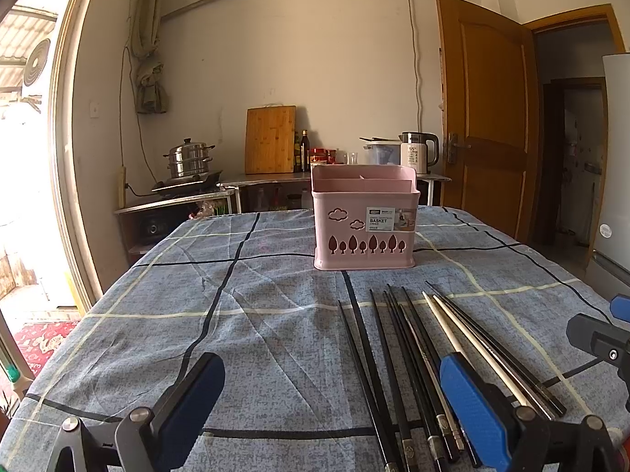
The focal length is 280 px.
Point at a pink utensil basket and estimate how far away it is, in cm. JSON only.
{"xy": [363, 221], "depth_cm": 37.4}
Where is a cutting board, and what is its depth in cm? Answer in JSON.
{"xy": [270, 139], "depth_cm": 155.5}
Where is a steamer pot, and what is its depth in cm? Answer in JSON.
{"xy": [190, 162], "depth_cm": 130.5}
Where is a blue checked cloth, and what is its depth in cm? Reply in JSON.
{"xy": [255, 322], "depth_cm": 28.1}
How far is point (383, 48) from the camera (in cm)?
138.5
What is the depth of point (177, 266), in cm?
41.2
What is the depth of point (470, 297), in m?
0.32
